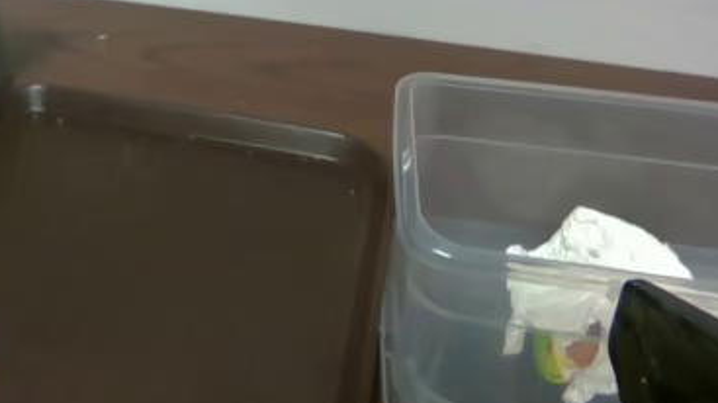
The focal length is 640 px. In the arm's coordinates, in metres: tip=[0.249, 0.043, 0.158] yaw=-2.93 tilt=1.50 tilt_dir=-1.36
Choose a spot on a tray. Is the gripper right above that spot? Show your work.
Tray: at (116, 247)
Where the gripper would land: below the picture
Offset right in the picture ≈ -0.088 m
Offset up in the picture ≈ 0.198 m
Picture right, in the arm's axes = (cos(yaw), sin(yaw)) = (cos(-2.93), sin(-2.93)) = (-0.978, -0.210)
Picture up, in the arm's axes = (-sin(yaw), cos(yaw)) = (0.210, -0.978)
Move = offset right × picture right + offset up × picture up = -0.088 × (-0.978, -0.210) + 0.198 × (0.210, -0.978) = (0.128, -0.175) m
Goal = tip + move = (0.249, 0.043) + (0.128, -0.175) = (0.377, -0.132) m
Length of the move = √(0.128² + (-0.175)²) = 0.217 m
Lined up (within 0.02 m)? 0.217 ≥ 0.02, so no
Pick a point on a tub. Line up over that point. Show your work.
Tub: at (450, 210)
Where the gripper would land: below the picture
Offset right in the picture ≈ 0.091 m
Offset up in the picture ≈ 0.208 m
Picture right, in the arm's axes = (cos(yaw), sin(yaw)) = (cos(-2.93), sin(-2.93)) = (-0.978, -0.210)
Picture up, in the arm's axes = (-sin(yaw), cos(yaw)) = (0.210, -0.978)
Move = offset right × picture right + offset up × picture up = 0.091 × (-0.978, -0.210) + 0.208 × (0.210, -0.978) = (-0.045, -0.223) m
Goal = tip + move = (0.249, 0.043) + (-0.045, -0.223) = (0.204, -0.180) m
Length of the move = √((-0.045)² + (-0.223)²) = 0.227 m
Lined up before the move (within 0.02 m)? 0.227 ≥ 0.02, so no
